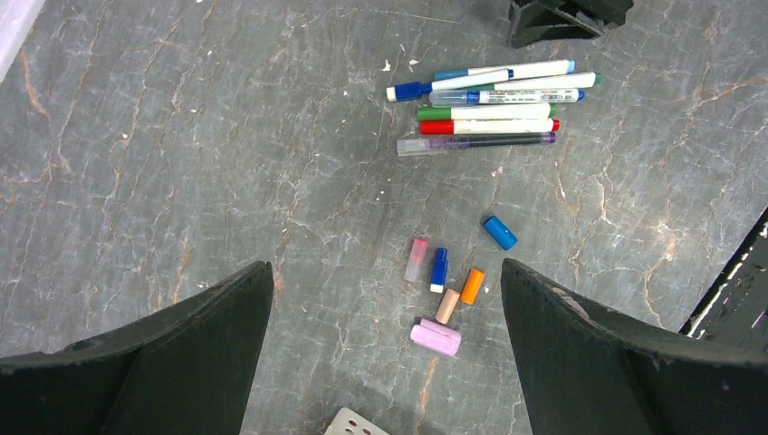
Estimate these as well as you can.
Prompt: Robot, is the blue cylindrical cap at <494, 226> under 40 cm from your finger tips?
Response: Yep

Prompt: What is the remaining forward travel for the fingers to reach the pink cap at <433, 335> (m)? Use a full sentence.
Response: To be level with the pink cap at <433, 335>, the gripper must still advance 0.061 m.

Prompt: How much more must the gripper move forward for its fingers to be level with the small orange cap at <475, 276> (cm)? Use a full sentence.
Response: The approach-axis offset between the TCP and the small orange cap at <475, 276> is 10.3 cm.

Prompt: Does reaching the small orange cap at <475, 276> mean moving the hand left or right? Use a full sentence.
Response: Compared with the jaws, the small orange cap at <475, 276> is off to the right.

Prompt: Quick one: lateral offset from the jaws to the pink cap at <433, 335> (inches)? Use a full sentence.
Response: The lateral move that lines the hand up with the pink cap at <433, 335> is 1.6 in to the right.

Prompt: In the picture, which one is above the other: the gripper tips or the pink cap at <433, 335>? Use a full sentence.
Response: In the picture, the gripper tips are above the pink cap at <433, 335>.

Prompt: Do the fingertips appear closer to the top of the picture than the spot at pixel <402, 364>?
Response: Yep.

